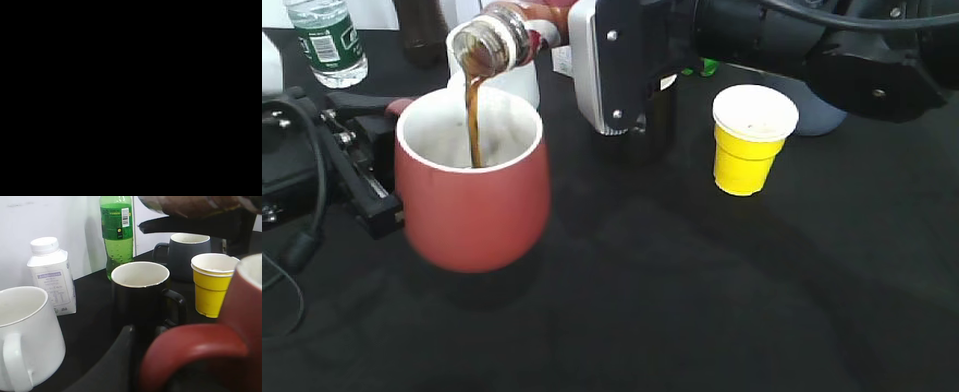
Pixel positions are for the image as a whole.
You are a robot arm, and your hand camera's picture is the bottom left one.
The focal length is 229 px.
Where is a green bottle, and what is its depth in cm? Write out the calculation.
Pixel: (115, 223)
Edges: (102, 229), (133, 226)
Size in the image = √((133 − 102)² + (229 − 226)²) = 31 px
Actual size ≈ 5.9 cm
Distance = focal length × actual size / size in the image = 229 × 5.9 / 31 = 43.6 cm
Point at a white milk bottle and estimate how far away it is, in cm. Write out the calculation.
Pixel: (51, 275)
Edges: (43, 237), (58, 315)
Size in the image = √((58 − 43)² + (315 − 237)²) = 79 px
Actual size ≈ 12.5 cm
Distance = focal length × actual size / size in the image = 229 × 12.5 / 79 = 36.2 cm
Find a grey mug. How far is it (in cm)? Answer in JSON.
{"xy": [186, 254], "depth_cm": 44.6}
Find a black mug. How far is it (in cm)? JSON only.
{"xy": [139, 298], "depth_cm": 28.6}
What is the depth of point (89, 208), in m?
0.48
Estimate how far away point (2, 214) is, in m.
0.37
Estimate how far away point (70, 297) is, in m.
0.37
